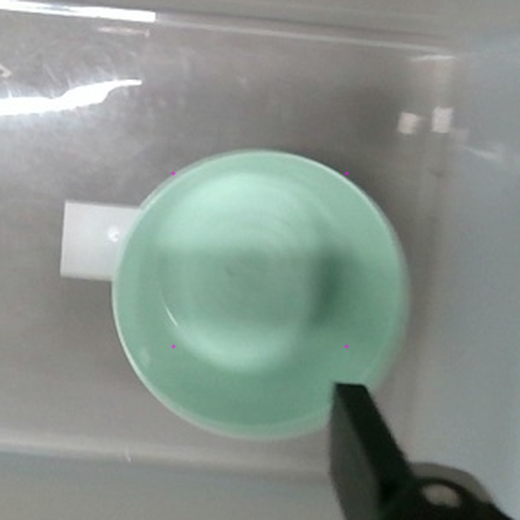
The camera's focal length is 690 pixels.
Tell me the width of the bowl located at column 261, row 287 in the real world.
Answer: Roughly 0.12 meters.
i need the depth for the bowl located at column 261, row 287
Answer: Roughly 0.33 meters.
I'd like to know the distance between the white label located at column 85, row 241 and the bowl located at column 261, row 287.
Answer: Roughly 0.09 meters.
